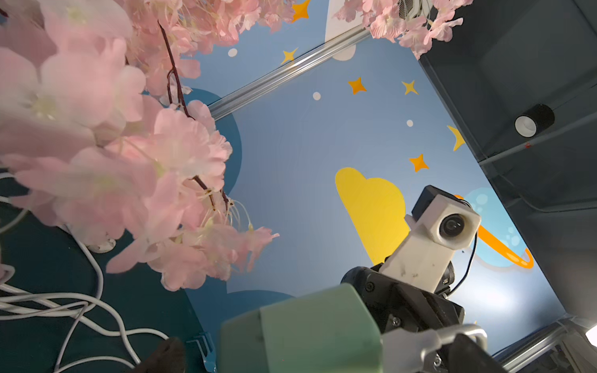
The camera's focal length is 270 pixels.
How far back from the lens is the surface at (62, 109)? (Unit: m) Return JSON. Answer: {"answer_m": 0.096}
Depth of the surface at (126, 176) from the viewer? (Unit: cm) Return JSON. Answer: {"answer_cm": 9.2}
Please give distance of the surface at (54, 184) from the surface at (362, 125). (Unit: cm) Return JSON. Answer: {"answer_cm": 79.7}
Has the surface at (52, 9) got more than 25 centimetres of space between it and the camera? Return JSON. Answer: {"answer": false}
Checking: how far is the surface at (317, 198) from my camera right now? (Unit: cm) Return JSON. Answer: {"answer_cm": 79.3}
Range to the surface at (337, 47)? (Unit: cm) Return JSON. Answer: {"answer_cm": 83.5}
